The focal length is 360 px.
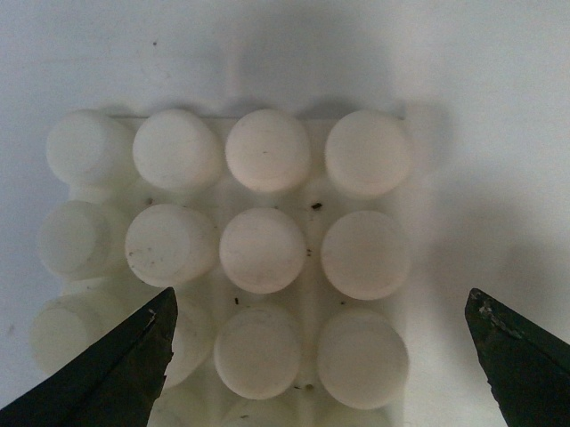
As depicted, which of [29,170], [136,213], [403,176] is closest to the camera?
[403,176]

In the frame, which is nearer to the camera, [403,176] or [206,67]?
[403,176]

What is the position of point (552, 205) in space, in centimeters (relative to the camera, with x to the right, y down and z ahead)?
(9.4, -0.4, 12.4)

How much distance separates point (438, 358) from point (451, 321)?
1.4 centimetres

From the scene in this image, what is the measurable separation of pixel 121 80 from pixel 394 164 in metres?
0.12

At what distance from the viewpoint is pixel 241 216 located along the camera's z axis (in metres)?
0.11

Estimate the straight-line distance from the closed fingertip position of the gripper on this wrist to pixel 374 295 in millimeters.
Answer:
20

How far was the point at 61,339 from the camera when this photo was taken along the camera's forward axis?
11.4 cm

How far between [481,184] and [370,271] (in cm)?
5.7

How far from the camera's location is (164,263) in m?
0.11

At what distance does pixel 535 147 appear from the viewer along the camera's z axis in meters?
0.13

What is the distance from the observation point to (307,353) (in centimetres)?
12.2

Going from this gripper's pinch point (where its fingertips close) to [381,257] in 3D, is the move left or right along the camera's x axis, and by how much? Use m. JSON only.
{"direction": "right", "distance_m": 0.021}

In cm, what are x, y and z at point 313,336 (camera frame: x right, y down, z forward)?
(1.0, 4.1, 12.3)

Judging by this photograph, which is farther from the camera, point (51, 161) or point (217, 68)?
point (217, 68)

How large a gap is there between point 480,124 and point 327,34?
0.07 meters

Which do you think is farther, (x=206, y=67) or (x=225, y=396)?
(x=206, y=67)

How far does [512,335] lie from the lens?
8.1 centimetres

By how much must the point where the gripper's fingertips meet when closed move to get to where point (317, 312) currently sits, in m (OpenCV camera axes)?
(0.003, 0.011, 0.023)

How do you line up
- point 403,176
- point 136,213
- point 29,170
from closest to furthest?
point 403,176 → point 136,213 → point 29,170

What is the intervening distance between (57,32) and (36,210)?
0.269ft

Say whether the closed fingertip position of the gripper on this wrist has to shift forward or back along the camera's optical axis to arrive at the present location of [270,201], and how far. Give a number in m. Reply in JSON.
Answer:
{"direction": "forward", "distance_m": 0.030}

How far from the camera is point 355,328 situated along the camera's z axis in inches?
4.24

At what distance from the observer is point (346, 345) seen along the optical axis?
0.11 meters

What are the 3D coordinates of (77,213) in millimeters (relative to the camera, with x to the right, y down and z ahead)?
(-70, -1, 118)

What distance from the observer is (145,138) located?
4.72 inches

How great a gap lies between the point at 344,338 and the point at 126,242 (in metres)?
0.08
